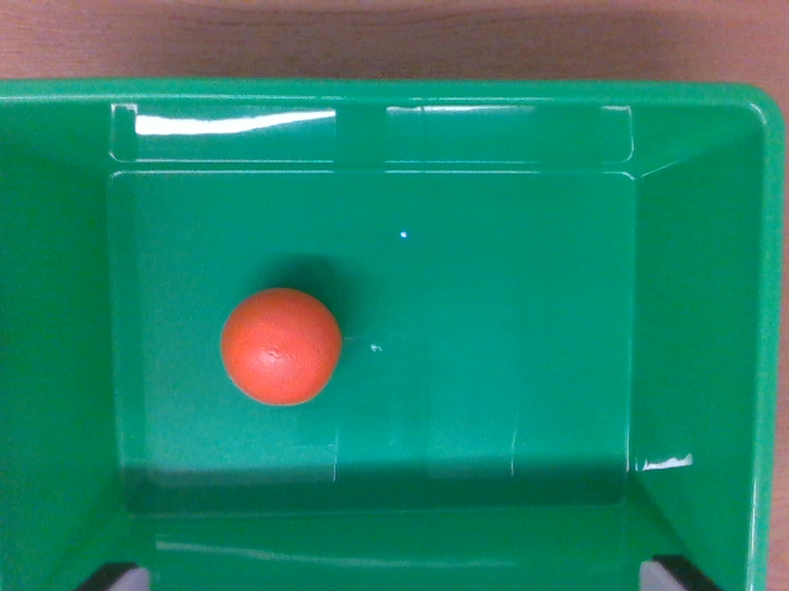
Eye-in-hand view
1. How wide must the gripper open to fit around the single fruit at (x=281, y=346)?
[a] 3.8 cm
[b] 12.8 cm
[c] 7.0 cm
[c] 7.0 cm
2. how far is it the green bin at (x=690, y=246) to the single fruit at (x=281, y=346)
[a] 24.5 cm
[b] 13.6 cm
[a] 24.5 cm
